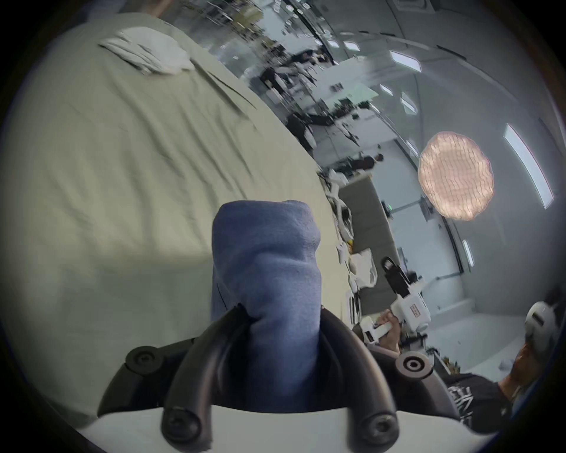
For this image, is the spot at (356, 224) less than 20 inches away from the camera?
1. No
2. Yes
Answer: 1. No
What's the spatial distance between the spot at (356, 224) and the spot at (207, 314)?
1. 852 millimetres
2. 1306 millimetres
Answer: 2. 1306 millimetres
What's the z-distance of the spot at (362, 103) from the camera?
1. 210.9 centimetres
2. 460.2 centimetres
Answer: 1. 210.9 centimetres
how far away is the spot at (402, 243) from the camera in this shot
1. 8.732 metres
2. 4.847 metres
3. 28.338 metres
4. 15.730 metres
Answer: 2. 4.847 metres
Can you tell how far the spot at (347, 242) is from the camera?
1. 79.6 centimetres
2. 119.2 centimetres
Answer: 2. 119.2 centimetres
